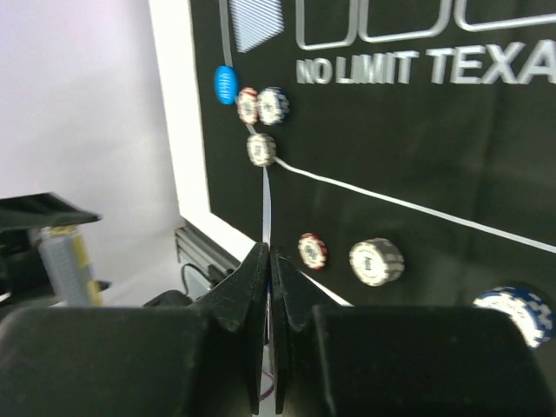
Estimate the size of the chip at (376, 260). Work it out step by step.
Actual size: about 4.3 cm
Edge pixels: (353, 270), (399, 252)
Size in the image = sqrt((399 - 353)^2 + (270 - 252)^2) = 49 px
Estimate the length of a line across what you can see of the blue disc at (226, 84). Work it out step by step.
Actual size: about 4.9 cm
Edge pixels: (226, 66), (226, 104)
Size in the image = 104 - 66 = 38 px
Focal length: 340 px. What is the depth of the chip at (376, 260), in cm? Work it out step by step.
Distance from the camera = focal length * actual size / size in the image = 340 * 4.3 / 49 = 29.8 cm
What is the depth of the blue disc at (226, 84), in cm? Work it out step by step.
Distance from the camera = focal length * actual size / size in the image = 340 * 4.9 / 38 = 43.8 cm
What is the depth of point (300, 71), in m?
0.34
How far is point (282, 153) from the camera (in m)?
0.40
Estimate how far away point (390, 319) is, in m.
0.03
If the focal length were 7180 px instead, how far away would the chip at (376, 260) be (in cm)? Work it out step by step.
Distance from the camera = focal length * actual size / size in the image = 7180 * 4.3 / 49 = 630.1 cm
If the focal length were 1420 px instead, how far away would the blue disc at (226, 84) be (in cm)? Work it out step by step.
Distance from the camera = focal length * actual size / size in the image = 1420 * 4.9 / 38 = 183.1 cm
